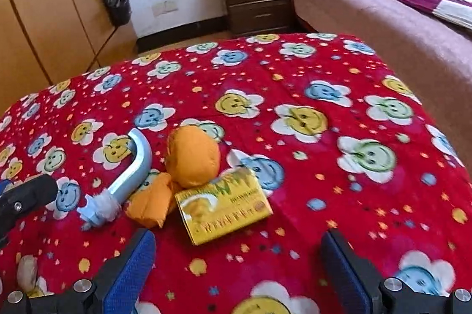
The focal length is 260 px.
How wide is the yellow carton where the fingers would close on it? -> Around 2.6 cm
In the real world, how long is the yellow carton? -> Around 4.1 cm
